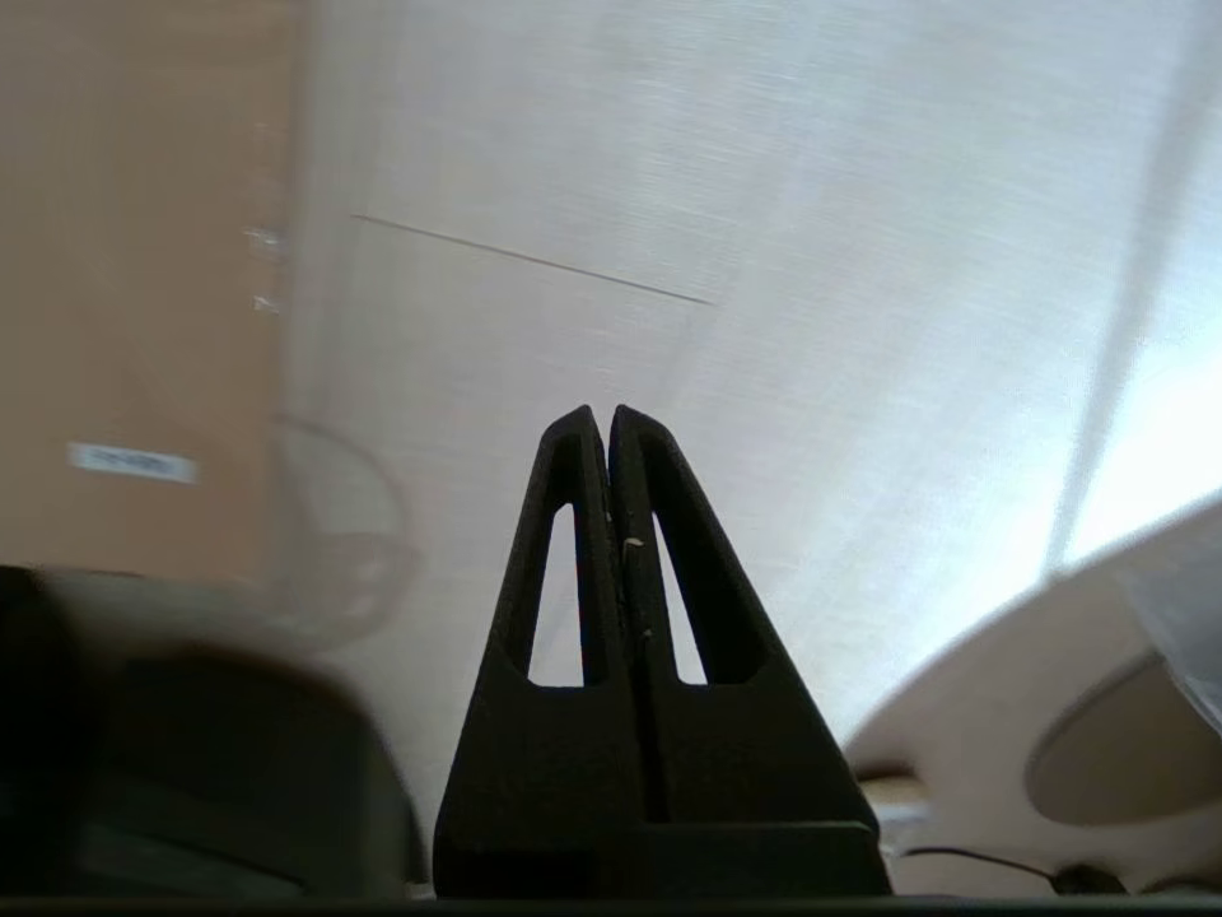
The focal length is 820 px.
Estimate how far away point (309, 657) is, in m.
0.627
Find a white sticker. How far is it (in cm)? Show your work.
Location: (111, 460)
Edges: (69, 454), (195, 471)
Apparent size = √((195 - 69)² + (471 - 454)²) = 127 px
Physical size ≈ 4.5 cm
Depth = focal length · physical size / apparent size = 820 · 4.5 / 127 = 29.1 cm
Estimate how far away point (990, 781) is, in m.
0.888
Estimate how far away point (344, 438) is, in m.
0.504
